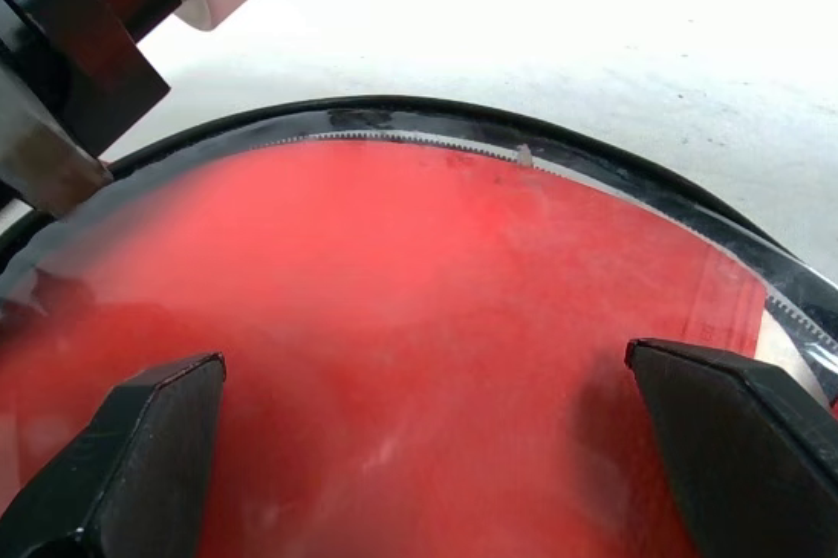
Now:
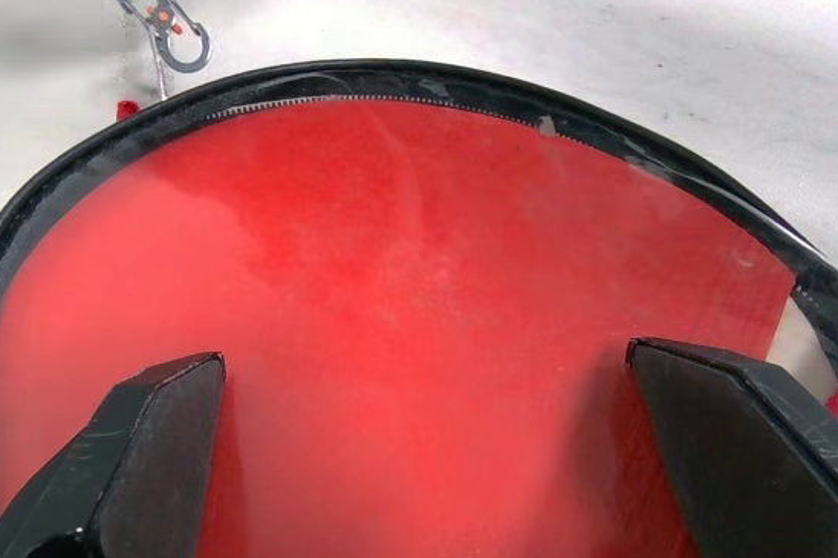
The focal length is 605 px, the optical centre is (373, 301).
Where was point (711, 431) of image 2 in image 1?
on the gripper
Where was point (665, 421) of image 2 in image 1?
on the gripper
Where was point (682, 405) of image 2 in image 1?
on the gripper
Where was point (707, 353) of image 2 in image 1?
on the gripper
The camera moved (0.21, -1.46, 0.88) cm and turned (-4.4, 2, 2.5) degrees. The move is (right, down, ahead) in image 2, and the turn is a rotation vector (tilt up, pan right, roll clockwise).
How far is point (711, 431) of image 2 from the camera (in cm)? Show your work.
Same point in image 1: it moves with the camera, so can't triangulate
Estimated depth ~ 8.1 cm
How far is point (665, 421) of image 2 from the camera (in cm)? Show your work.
Same point in image 1: it moves with the camera, so can't triangulate
Estimated depth ~ 9.6 cm
